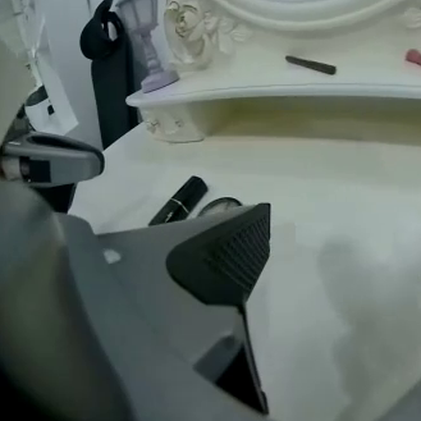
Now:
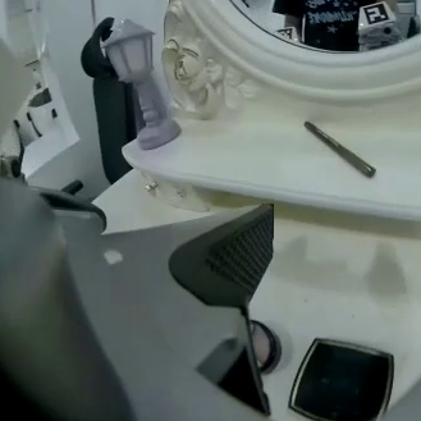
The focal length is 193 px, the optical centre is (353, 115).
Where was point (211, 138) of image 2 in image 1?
[208, 77]
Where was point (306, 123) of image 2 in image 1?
[287, 57]
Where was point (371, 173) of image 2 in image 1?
[333, 70]
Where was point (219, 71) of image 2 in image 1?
[214, 21]
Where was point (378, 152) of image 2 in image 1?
[344, 65]
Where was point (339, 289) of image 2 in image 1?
[312, 179]
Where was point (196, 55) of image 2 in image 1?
[195, 10]
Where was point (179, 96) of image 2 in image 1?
[178, 51]
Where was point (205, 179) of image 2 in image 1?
[202, 93]
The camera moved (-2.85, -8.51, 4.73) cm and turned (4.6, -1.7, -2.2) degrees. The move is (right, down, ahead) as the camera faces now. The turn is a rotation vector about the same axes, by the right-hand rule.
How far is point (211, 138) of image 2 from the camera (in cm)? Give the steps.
In image 1: (208, 77)
Lens distortion: too large to triangulate
Depth ≈ 24.6 cm
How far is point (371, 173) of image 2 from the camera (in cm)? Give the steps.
In image 1: (333, 70)
Lens distortion: small
With the camera's turn undone = (333, 70) rotated by (-4.6, 1.7, 2.2) degrees = (340, 86)
Shift in y = 86 - 173 = -87 px
Pixels from centre = 86 - 115 = -29 px
Depth = (focal length · move down - pixels from centre · move ahead) / shift = (193 · (-8.51) - (-29) · 4.73) / (-87) = (-1642.43 - (-137.17)) / (-87) = -1505.26 / (-87) = 17.3 cm
